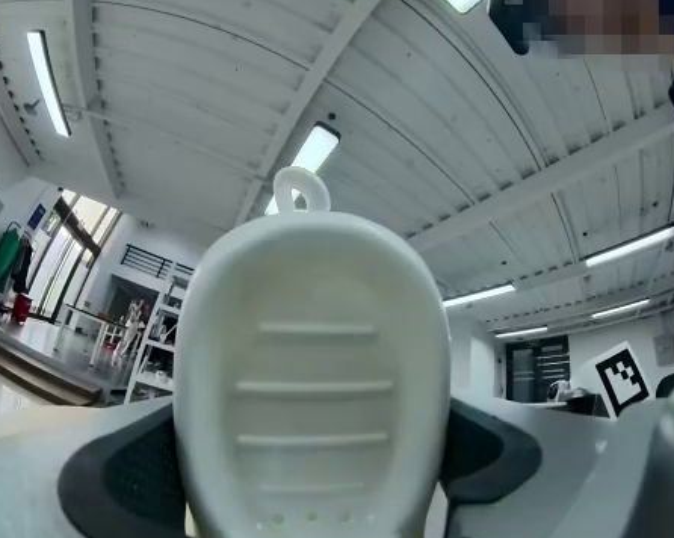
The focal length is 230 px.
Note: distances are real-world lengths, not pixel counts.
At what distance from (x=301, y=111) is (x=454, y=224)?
5.914 feet

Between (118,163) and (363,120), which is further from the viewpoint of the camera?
(118,163)

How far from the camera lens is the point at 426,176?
1.955 metres

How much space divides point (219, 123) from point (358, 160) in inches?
49.17

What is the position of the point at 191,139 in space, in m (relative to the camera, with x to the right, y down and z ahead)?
(-1.343, -1.259, 1.747)

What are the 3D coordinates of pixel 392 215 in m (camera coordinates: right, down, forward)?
(0.613, -0.593, 2.493)

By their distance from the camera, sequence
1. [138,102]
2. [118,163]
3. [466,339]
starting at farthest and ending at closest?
[466,339] > [118,163] > [138,102]

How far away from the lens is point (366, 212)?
251.3cm

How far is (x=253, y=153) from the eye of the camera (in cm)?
191.1

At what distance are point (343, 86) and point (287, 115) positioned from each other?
43.4 centimetres

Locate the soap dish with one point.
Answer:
(309, 414)

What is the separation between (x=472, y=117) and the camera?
4.585ft

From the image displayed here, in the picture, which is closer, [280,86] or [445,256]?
[280,86]

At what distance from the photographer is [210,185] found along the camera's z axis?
2.302 m

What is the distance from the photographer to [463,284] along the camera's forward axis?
141.97 inches

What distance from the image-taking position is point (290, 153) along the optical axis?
6.204 ft

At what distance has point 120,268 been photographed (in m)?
4.530

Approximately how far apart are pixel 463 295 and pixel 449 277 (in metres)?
0.452
